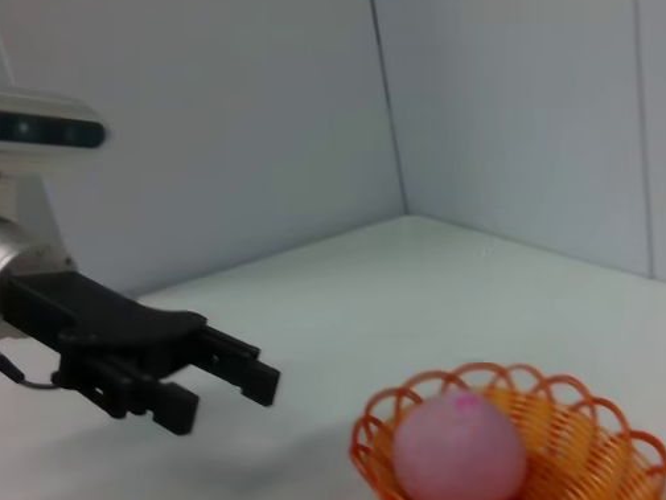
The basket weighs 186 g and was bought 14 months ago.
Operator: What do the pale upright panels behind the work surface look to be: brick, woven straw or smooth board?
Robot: Smooth board
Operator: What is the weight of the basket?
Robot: 186 g
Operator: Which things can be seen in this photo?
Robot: A black robot gripper, an orange woven basket, a round pink object, a white surface and pale grey walls are in view.
Operator: Which object lies further away from the lens, the spot at column 27, row 341 or the spot at column 346, row 164?
Robot: It would be the spot at column 346, row 164.
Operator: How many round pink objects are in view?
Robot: One
Operator: What's the camera's distance to the peach at pixel column 457, row 455 (cm)?
Robot: That's 37.6cm.
